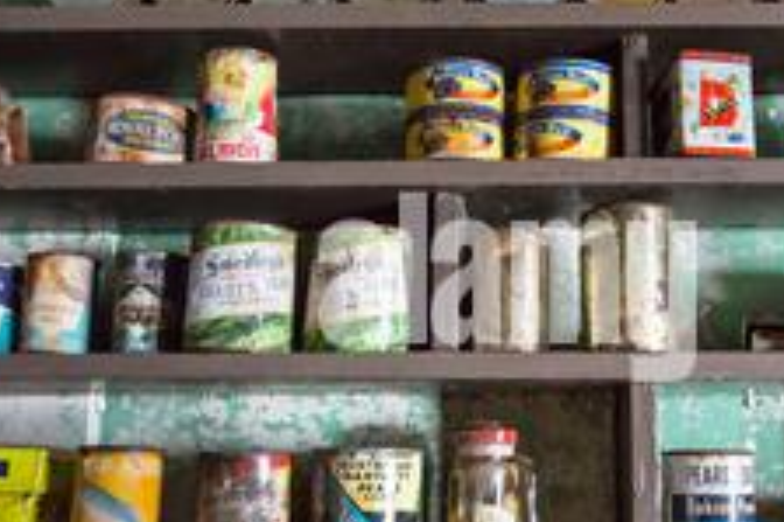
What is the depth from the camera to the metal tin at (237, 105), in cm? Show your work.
Edges: (237, 46), (237, 162)
True size across the view ≈ 15.6 cm
Apparent size = 162 - 46 = 116 px
Focal length ≈ 910 px
Distance from the camera = focal length * true size / apparent size = 910 * 15.6 / 116 = 122.4 cm
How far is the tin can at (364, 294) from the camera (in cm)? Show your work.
Edges: (358, 219), (358, 353)
True size across the view ≈ 17.2 cm
Apparent size = 353 - 219 = 134 px
Distance from the camera = focal length * true size / apparent size = 910 * 17.2 / 134 = 116.8 cm
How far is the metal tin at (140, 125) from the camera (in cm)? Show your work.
Edges: (92, 128), (190, 128)
True size across the view ≈ 13.2 cm
Apparent size = 190 - 92 = 98 px
Distance from the camera = focal length * true size / apparent size = 910 * 13.2 / 98 = 122.6 cm
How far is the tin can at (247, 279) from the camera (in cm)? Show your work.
Edges: (241, 220), (242, 353)
True size across the view ≈ 17.2 cm
Apparent size = sqrt((242 - 241)^2 + (353 - 220)^2) = 133 px
Distance from the camera = focal length * true size / apparent size = 910 * 17.2 / 133 = 117.7 cm
